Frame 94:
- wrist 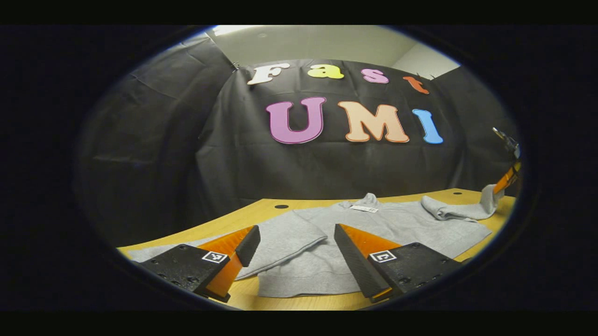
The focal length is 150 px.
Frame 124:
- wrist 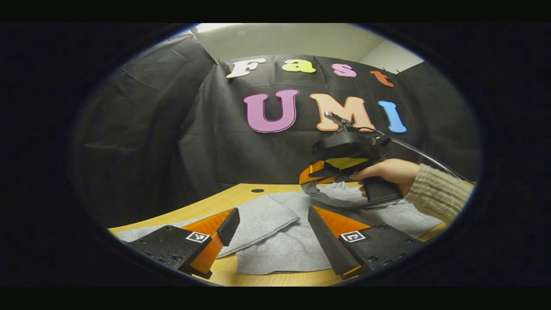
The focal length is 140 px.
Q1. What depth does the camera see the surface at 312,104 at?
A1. 28.6 inches

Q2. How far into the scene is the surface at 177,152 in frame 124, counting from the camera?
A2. 27.4 inches

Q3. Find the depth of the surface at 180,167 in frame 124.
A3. 28.3 inches

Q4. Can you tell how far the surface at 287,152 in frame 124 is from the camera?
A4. 29.5 inches

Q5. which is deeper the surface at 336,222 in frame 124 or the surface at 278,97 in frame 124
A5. the surface at 278,97 in frame 124

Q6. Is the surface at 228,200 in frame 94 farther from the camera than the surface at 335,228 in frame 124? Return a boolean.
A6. true

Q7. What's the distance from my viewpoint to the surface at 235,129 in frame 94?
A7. 30.3 inches

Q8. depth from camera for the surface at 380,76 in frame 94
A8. 27.5 inches

